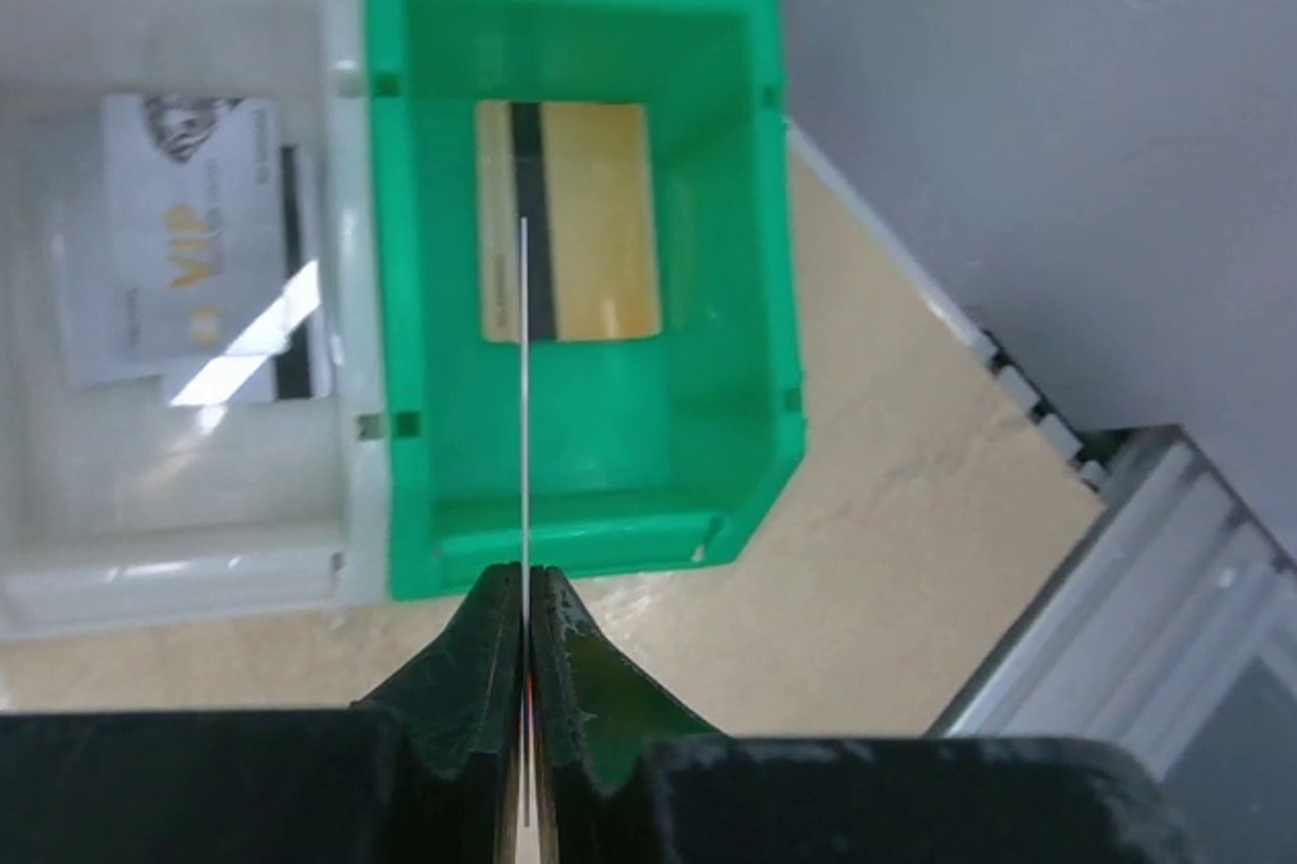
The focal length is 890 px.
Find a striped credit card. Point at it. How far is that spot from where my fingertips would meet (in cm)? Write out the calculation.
Where the fingertips would meet: at (528, 597), depth ≈ 14.8 cm
Striped credit card: at (563, 150), depth ≈ 31.9 cm
Forward = object depth - fingertip depth = 31.9 - 14.8 = 17.1 cm
Right of the fingertips ≈ 1.0 cm
Down from the fingertips ≈ -12.9 cm
Straight-line distance = √(forward² + right² + down²) = √(17.1² + 1.0² + (-12.9)²) = 21.4 cm
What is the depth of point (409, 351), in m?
0.23
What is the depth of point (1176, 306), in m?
0.32
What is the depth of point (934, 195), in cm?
36.2
